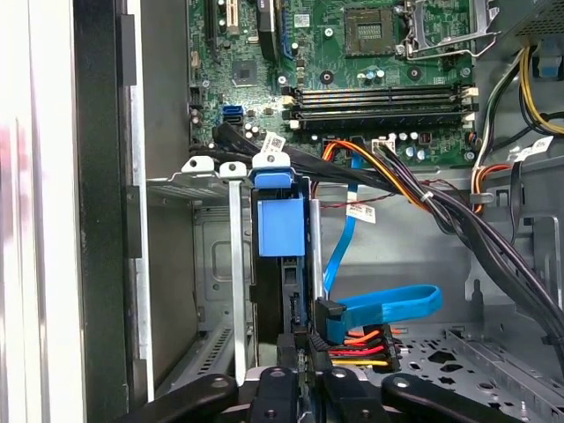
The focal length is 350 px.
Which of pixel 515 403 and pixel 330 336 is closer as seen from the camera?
pixel 330 336

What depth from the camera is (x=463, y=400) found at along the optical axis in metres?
0.097

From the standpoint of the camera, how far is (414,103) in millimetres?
294

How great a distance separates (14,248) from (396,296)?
34.8cm

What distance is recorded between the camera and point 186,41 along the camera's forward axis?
310 millimetres

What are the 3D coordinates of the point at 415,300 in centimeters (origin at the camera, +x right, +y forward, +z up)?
(7.1, 18.4, -4.4)

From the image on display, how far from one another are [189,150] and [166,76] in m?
0.062

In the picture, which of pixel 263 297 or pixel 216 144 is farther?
pixel 216 144

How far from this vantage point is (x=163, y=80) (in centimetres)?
23.4

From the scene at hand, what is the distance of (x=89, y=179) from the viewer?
148 millimetres

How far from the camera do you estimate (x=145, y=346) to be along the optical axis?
0.506 ft

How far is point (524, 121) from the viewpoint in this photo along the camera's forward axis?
0.305 m

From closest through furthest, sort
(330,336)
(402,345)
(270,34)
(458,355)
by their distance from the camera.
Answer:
(330,336), (270,34), (458,355), (402,345)

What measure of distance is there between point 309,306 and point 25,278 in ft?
0.995

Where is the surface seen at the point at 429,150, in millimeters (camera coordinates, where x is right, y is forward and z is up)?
(129, 300, 57)

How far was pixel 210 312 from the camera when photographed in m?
0.317

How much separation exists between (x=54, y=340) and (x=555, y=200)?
0.423 meters

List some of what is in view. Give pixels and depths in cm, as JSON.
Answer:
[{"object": "metal drive cage", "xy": [206, 265], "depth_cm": 31.9}]
